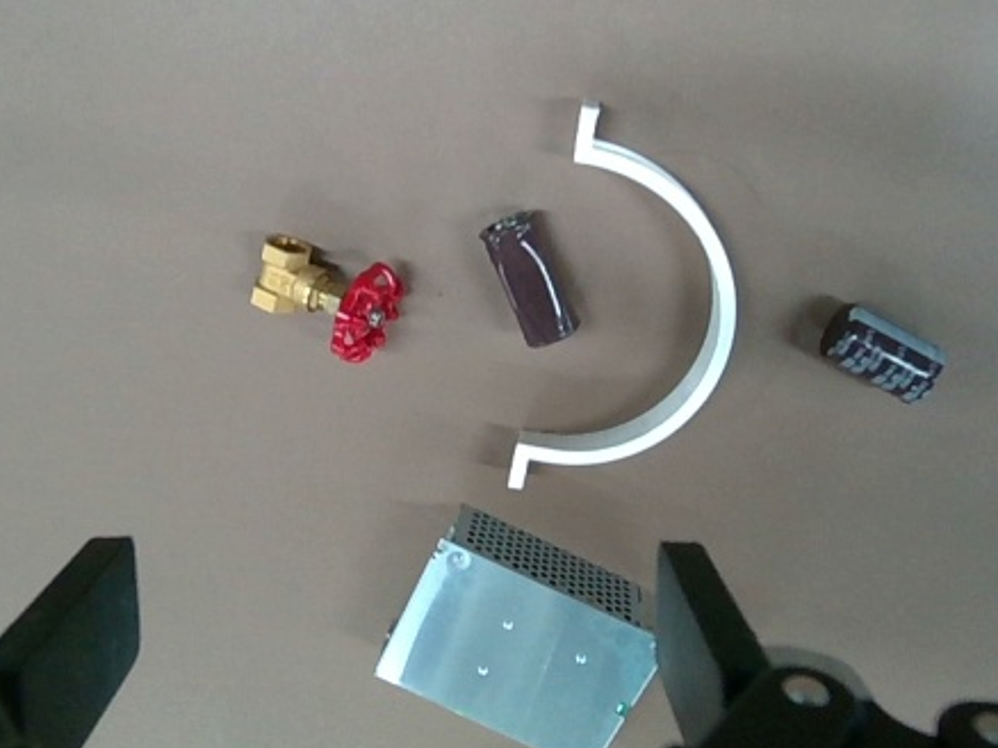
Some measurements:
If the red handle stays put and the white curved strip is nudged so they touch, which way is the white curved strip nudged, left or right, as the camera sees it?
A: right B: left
B: left
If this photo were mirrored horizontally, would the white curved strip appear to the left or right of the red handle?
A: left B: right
A: left
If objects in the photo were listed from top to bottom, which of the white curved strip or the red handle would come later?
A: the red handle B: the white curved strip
B: the white curved strip
